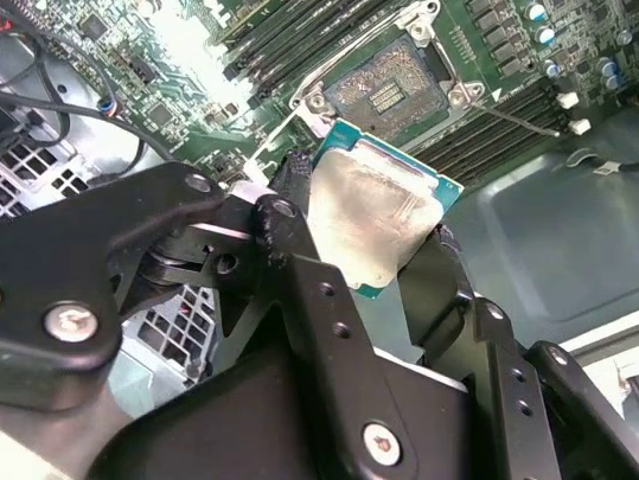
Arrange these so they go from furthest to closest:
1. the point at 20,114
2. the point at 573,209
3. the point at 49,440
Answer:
the point at 20,114 → the point at 573,209 → the point at 49,440

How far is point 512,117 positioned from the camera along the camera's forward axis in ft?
0.942

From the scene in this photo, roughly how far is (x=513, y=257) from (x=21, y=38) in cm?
31.5

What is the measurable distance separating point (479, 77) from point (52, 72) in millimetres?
262

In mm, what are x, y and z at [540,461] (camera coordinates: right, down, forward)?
(35, 35, 72)

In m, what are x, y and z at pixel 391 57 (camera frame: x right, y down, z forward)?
(0.042, -0.105, 0.269)

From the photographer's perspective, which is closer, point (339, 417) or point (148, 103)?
point (339, 417)

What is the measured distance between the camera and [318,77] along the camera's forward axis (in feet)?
0.905

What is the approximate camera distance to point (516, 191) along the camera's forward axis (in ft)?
0.987

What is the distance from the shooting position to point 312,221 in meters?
0.145

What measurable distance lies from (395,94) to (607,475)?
0.774 feet

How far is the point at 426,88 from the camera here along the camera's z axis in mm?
278

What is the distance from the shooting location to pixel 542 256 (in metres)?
0.249

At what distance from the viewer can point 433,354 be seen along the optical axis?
120 mm

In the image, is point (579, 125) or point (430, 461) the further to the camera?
point (579, 125)

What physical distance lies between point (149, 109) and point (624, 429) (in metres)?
0.290

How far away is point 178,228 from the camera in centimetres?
9.6

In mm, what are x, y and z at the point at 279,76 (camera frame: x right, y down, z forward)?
(-24, -96, 278)

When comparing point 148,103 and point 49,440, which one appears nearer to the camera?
point 49,440

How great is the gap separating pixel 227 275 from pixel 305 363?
0.137ft

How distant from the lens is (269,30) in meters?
0.262

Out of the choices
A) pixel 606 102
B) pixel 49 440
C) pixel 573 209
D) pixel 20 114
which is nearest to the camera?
pixel 49 440

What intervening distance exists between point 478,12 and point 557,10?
0.145ft
